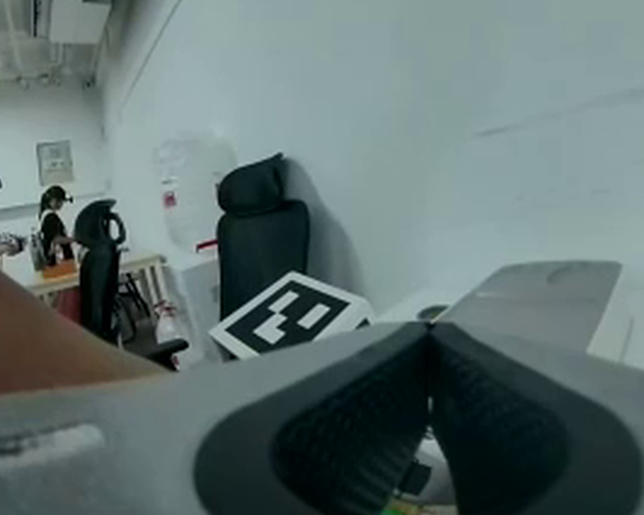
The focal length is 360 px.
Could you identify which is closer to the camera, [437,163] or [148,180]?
[437,163]

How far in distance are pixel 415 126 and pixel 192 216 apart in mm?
1029

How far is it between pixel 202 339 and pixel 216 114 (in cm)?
89.7

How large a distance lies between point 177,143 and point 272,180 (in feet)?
1.89

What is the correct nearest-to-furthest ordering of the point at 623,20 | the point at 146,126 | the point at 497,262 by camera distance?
the point at 623,20
the point at 497,262
the point at 146,126

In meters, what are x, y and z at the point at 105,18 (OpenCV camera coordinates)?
(-2.157, -1.978, 2.856)

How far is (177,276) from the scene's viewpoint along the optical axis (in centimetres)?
142.3

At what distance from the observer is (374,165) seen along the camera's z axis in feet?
2.81

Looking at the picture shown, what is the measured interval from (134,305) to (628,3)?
4.55 m

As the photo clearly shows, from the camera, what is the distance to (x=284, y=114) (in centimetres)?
110.4

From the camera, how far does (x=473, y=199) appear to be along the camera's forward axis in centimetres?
66.2

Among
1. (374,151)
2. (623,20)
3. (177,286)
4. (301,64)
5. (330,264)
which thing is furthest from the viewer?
(177,286)

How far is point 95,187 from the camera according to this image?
16.473 ft

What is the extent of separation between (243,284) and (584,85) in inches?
44.13

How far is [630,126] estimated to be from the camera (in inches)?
15.23

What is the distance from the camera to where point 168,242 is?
9.133ft

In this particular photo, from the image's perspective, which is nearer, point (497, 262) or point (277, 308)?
point (277, 308)

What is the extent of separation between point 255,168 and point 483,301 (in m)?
0.88

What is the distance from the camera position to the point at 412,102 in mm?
704

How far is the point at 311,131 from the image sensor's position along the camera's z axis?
3.332 feet

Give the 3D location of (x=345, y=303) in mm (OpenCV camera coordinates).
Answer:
(12, 25, 210)

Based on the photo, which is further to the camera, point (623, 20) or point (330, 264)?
point (330, 264)

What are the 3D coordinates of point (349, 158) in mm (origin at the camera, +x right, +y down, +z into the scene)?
(65, -248, 918)
